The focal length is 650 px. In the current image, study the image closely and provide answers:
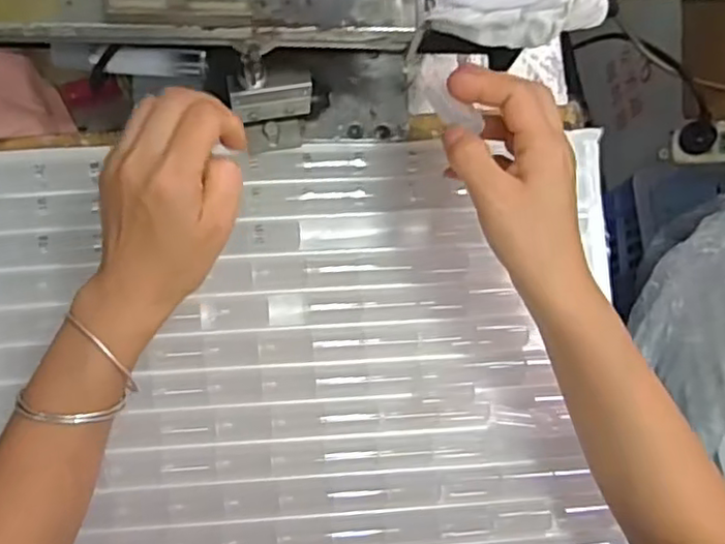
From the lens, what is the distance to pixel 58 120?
1.810 feet

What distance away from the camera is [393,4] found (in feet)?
1.276

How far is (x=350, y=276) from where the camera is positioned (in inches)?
18.78

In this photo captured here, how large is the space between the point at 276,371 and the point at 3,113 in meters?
0.324

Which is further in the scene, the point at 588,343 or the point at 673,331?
the point at 673,331

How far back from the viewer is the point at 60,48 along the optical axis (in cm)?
44.7

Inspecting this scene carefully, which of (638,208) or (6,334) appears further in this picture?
(638,208)

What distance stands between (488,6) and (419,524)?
0.336 meters

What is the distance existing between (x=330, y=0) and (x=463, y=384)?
26.1 centimetres

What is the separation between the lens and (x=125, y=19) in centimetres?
36.1

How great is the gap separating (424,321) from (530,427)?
10.6 centimetres

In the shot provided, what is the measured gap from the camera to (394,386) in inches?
18.21

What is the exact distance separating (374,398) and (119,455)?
182 millimetres

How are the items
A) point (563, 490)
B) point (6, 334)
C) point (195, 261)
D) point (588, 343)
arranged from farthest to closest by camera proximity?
1. point (563, 490)
2. point (6, 334)
3. point (588, 343)
4. point (195, 261)

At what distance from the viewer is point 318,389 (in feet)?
1.481

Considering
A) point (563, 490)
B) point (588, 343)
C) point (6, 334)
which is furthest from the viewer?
point (563, 490)

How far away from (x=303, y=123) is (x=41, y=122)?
23.2 cm

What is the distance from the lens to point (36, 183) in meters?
0.448

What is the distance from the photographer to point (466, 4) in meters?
0.424

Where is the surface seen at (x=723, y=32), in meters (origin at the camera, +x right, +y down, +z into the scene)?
(0.397, -0.260, 0.822)

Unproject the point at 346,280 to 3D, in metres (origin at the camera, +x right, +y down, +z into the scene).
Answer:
(-0.014, 0.009, 0.477)

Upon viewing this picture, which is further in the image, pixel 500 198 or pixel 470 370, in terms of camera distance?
pixel 470 370

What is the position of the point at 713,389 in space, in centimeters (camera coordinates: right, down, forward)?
(33.9, 12.0, 67.0)
